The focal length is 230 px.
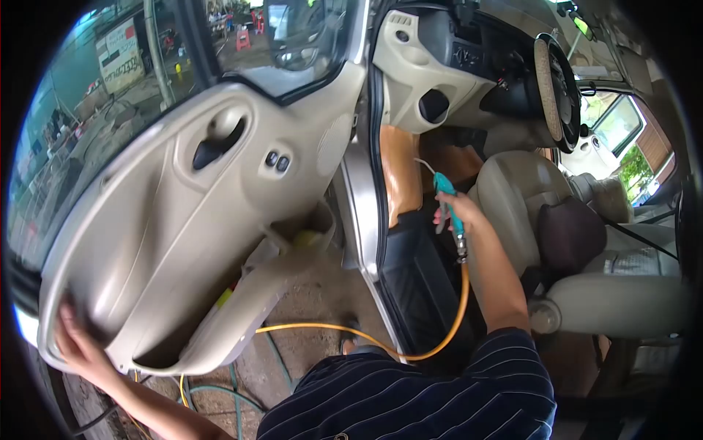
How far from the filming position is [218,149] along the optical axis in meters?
0.278

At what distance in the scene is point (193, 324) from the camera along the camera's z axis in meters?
0.370

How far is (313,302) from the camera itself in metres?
1.327

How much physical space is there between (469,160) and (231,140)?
1142mm

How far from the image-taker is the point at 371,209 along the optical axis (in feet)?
2.768

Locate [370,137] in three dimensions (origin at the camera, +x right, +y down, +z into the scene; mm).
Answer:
(58, -320, 720)

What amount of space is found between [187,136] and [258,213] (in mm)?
242

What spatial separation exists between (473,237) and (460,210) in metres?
0.061

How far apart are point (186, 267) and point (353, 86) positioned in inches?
22.85

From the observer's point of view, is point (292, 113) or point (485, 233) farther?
point (292, 113)

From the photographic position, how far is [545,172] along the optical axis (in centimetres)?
60.4

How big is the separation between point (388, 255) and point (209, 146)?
0.818m

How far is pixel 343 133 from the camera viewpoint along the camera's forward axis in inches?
23.65

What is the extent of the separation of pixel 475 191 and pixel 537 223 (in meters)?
0.218

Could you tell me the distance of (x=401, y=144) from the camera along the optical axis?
795mm

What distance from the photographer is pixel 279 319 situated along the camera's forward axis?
4.159 ft

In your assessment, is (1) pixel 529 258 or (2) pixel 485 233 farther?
(1) pixel 529 258

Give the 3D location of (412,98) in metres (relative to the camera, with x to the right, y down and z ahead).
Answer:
(0.164, -0.375, 0.538)

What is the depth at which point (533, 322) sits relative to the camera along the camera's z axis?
0.414 meters

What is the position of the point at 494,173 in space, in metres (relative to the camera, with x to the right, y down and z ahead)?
(0.375, -0.156, 0.504)
